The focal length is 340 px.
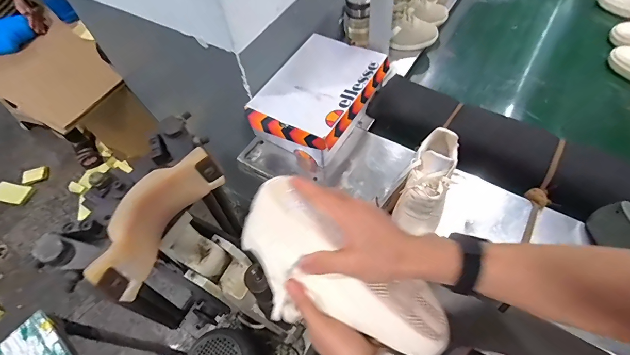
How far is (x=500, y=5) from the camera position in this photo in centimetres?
111.8

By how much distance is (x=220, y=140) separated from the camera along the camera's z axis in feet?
3.532

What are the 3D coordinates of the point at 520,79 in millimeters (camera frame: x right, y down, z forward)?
(590, -281, 970)

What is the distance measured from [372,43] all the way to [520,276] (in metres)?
0.670

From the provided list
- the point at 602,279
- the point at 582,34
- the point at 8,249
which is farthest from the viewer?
the point at 8,249

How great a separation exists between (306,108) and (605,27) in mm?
1004

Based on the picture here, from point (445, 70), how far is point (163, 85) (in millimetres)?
857

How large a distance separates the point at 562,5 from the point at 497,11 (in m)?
0.195

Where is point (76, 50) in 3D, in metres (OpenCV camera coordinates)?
(-0.896, -0.475, 1.267)

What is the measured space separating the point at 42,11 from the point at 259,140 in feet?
4.595

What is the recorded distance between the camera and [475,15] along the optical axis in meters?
1.094

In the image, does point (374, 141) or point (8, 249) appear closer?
point (374, 141)

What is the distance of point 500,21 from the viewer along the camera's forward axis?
109.4 cm

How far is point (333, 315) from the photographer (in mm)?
370

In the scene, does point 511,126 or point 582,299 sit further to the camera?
point 511,126

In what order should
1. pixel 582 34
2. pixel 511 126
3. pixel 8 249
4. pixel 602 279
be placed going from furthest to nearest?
pixel 8 249, pixel 582 34, pixel 511 126, pixel 602 279

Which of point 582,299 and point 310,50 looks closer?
point 582,299

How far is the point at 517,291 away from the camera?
31.9cm

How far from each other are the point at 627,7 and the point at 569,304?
1.220 meters

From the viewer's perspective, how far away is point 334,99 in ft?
2.540

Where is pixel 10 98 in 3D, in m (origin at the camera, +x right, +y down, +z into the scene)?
(-1.045, -0.272, 1.159)

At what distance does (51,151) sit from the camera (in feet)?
6.008

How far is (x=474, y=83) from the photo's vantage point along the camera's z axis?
99.2cm
